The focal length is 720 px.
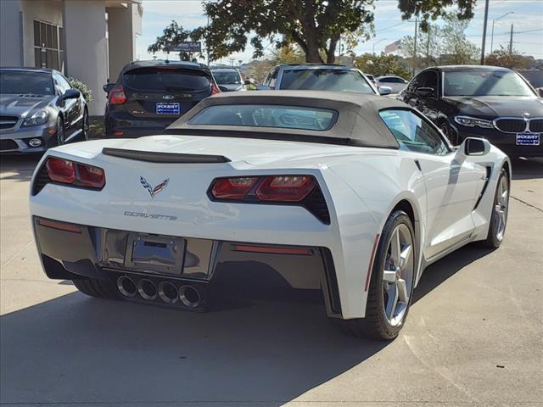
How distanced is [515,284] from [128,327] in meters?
2.71

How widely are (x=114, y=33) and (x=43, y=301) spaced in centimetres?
2468

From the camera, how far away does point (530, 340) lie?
407 cm

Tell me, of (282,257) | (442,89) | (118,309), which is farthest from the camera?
(442,89)

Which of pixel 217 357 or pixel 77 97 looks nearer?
pixel 217 357

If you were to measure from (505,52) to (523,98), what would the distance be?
49.6 meters

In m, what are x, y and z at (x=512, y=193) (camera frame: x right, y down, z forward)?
(2.92, -0.12, 8.78)

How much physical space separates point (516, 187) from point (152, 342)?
21.4 feet

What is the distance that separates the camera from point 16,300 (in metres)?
4.79

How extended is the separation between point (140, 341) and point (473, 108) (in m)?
7.83

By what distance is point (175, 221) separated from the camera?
3.45 meters

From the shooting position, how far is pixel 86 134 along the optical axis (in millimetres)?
13555

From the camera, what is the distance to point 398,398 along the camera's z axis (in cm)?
338

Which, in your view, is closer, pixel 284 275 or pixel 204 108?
pixel 284 275

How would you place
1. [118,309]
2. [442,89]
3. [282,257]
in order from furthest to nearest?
[442,89]
[118,309]
[282,257]

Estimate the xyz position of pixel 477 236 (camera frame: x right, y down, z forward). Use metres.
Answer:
(1.60, 0.26, 5.60)

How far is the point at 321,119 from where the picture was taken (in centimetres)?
456

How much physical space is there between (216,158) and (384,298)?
124 cm

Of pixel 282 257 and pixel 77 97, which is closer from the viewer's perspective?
pixel 282 257

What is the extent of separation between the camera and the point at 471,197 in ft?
17.4

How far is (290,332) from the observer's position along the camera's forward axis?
4.22 meters

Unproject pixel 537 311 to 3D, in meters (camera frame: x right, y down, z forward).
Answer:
(1.67, 0.68, 4.55)

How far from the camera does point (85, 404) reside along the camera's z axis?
11.0 ft
